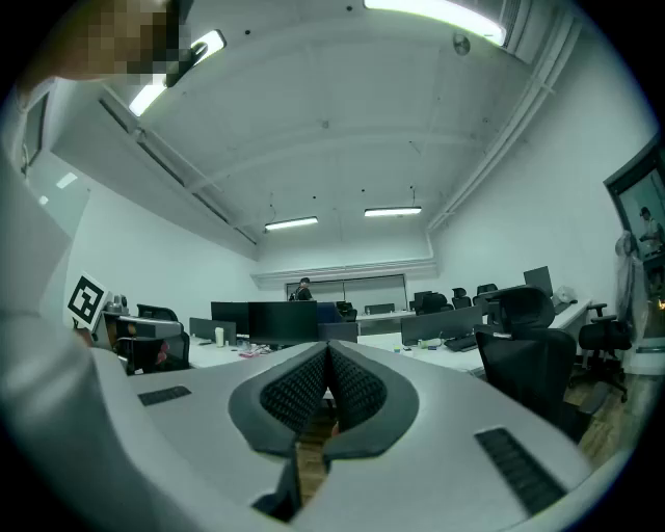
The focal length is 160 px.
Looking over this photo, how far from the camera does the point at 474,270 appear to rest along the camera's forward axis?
254.7cm

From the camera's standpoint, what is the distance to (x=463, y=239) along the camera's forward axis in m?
2.810

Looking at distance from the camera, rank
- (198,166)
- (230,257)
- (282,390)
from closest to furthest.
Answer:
(282,390) < (198,166) < (230,257)

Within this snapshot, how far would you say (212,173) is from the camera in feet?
7.397

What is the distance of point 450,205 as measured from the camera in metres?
2.632

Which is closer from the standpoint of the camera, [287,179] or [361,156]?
[361,156]

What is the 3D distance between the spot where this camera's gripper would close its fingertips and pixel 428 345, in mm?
1338

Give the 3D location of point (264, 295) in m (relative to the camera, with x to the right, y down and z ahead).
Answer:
(-2.056, 1.017, 4.629)

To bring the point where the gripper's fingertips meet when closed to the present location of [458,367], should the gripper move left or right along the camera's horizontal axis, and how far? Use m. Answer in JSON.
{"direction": "right", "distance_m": 0.663}

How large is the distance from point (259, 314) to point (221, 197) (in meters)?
3.211

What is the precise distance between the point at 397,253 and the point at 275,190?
3.532 meters

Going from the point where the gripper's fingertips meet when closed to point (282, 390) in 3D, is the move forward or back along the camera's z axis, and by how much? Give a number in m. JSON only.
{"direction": "back", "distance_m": 0.045}

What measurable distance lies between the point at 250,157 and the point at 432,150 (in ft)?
10.121

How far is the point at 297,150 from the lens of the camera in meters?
2.042

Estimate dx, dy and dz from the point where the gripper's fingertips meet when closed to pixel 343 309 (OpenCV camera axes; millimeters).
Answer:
(283, 912, 3089)

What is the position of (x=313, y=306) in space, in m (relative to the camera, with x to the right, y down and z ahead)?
(-0.134, 0.339, 1.207)

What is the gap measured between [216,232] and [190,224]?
0.758 meters

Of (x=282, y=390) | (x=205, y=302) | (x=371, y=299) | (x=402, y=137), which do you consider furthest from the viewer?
(x=371, y=299)

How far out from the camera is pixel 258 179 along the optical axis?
105.91 inches

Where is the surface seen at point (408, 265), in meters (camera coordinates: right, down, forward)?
(2.178, 0.065, 4.065)

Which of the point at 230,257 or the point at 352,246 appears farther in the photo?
the point at 352,246

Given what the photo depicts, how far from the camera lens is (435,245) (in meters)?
3.983

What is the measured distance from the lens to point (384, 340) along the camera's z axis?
145.0 cm

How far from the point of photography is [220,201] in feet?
10.158

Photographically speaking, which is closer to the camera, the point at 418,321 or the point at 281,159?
the point at 418,321

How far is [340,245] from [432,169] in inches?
118.23

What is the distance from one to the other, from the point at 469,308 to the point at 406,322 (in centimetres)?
61.9
